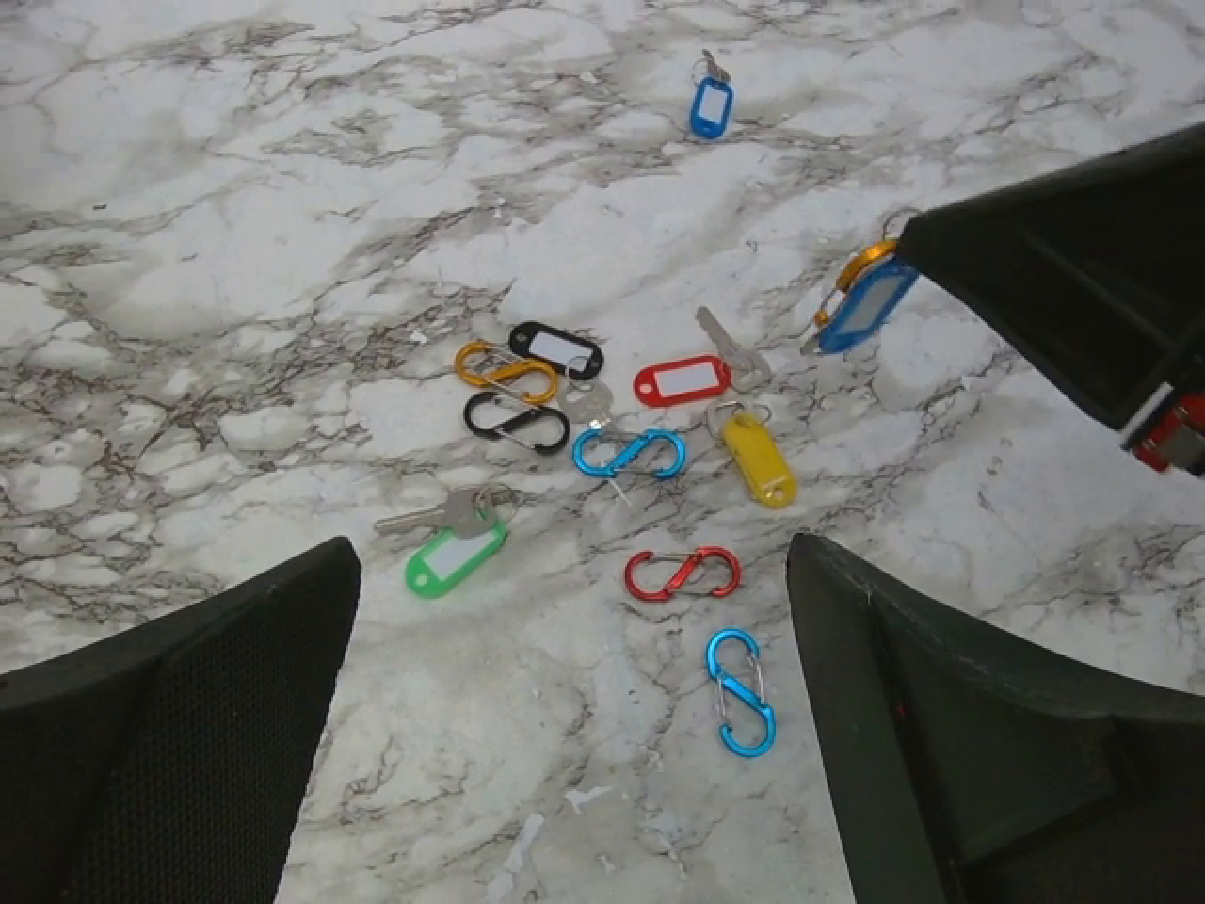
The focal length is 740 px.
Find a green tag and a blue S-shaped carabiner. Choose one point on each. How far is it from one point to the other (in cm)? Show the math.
Green tag: at (449, 556), depth ≈ 32.0 cm
Blue S-shaped carabiner: at (755, 701), depth ≈ 30.3 cm
Difference in the image plane ≈ 14.2 cm
Depth difference = 32.0 − 30.3 = 1.7 cm
Distance = √(difference in the image plane² + depth difference²) = √(14.2² + 1.7²) = 14.3 cm
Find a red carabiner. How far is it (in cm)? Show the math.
Position in the image: (691, 560)
Opposite edges: (624, 579), (740, 569)
Size in the image = √((740 − 624)² + (579 − 569)²) = 116 px
Physical size ≈ 5.1 cm
Distance from the camera = focal length × physical size ÷ size in the image = 740 × 5.1 ÷ 116 = 32.5 cm
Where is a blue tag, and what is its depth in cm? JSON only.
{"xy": [712, 98], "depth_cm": 44.0}
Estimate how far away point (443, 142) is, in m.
0.415
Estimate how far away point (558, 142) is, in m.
0.421
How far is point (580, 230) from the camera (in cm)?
39.7
